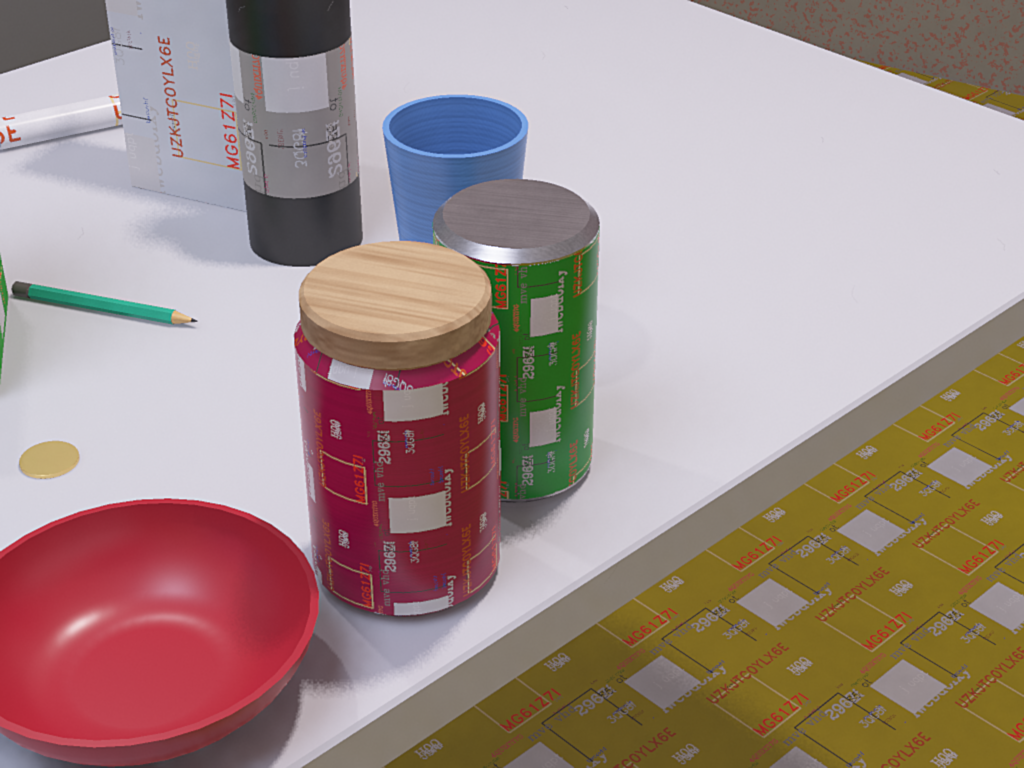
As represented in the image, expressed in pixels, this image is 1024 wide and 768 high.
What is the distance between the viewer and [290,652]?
603 mm

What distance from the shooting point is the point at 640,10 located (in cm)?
116.0

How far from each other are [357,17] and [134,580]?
0.600 meters

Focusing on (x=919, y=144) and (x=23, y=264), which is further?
(x=919, y=144)

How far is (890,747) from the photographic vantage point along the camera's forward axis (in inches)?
69.76

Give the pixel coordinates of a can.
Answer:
(536, 322)

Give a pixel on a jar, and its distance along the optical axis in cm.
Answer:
(400, 425), 59.0 cm

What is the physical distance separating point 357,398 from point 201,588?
0.379 feet

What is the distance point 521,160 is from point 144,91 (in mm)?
250

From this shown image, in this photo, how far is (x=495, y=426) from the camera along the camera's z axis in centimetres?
62.3

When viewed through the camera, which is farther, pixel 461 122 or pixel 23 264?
pixel 23 264

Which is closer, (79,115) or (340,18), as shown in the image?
(340,18)

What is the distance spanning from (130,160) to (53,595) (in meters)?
0.362

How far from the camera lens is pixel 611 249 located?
34.81 inches

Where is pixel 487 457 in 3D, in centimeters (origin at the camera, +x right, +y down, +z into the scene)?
(-0.9, 2.7, 62.2)

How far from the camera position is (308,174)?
84.0 centimetres

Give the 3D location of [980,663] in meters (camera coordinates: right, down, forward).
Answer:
(0.523, 0.312, 1.877)

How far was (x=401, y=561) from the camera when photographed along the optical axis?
62.4 centimetres

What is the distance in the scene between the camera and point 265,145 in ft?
2.733
